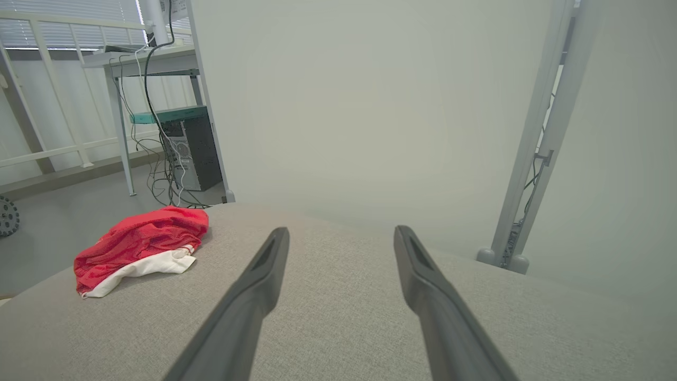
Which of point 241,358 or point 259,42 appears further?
point 259,42

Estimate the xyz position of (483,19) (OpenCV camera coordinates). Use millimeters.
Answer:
(283, -374, 491)

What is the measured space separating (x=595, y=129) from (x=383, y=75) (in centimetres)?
44.1

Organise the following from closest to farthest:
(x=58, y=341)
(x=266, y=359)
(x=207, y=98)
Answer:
(x=266, y=359) < (x=58, y=341) < (x=207, y=98)

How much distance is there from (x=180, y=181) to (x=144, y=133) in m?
1.210

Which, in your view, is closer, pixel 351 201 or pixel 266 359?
pixel 266 359

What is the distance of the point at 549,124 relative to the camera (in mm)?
510

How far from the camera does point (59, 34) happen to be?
1.765 m

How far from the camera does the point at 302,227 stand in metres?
0.529

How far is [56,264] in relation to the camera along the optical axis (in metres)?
1.066

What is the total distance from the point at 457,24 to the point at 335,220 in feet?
1.956

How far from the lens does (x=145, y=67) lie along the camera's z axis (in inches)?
40.41

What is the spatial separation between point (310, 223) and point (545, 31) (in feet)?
1.864

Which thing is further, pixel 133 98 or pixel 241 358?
pixel 133 98

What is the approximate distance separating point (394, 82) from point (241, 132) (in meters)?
0.566

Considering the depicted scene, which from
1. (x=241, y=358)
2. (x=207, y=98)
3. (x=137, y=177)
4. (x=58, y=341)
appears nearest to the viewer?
(x=241, y=358)

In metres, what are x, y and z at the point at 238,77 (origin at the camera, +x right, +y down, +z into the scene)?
(-0.319, -0.430, 0.829)

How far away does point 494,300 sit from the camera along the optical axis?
330mm

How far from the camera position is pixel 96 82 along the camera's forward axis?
203.4cm

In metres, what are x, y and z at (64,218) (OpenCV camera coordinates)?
(-1.577, 0.040, 1.445)

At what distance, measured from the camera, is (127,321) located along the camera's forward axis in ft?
1.030

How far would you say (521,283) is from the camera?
37.4 centimetres

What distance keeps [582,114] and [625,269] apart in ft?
1.134
